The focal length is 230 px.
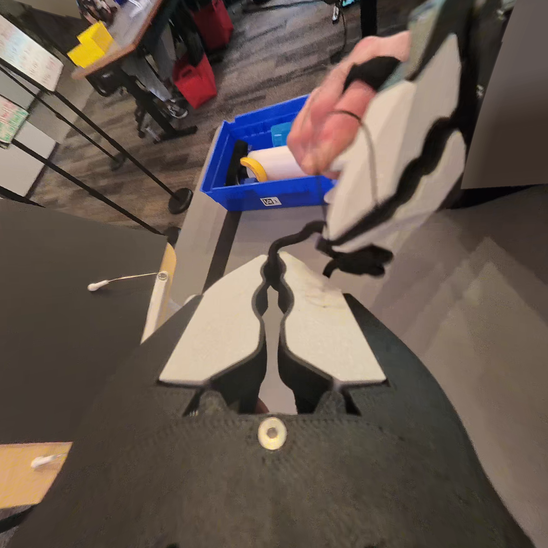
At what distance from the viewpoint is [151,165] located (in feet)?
7.638

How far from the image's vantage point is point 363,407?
5.7cm

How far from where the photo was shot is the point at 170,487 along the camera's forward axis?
0.137 ft

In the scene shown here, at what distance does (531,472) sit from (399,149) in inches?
15.99

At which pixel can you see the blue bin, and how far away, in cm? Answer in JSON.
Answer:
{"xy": [267, 195], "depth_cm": 48.9}

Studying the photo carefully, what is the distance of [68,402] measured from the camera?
27.6cm

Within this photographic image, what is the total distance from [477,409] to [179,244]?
66.6 cm

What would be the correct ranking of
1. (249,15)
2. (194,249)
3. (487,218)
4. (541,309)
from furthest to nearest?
1. (249,15)
2. (194,249)
3. (487,218)
4. (541,309)

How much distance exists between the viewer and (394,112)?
8.4 centimetres

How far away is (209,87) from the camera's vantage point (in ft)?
7.188

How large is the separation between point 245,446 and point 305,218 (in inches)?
19.05

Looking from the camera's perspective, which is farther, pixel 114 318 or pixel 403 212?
pixel 114 318

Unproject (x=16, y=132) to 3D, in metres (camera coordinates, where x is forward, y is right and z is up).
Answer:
(0.952, -1.064, 0.584)

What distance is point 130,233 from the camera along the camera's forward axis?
0.365 meters

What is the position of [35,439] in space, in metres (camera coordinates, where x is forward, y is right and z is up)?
(0.257, -0.267, -0.186)

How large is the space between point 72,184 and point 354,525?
13.282 feet

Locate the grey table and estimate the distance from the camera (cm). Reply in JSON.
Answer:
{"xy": [445, 296], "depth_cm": 35.0}

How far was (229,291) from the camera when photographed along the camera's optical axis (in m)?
0.096

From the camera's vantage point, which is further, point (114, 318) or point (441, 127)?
point (114, 318)
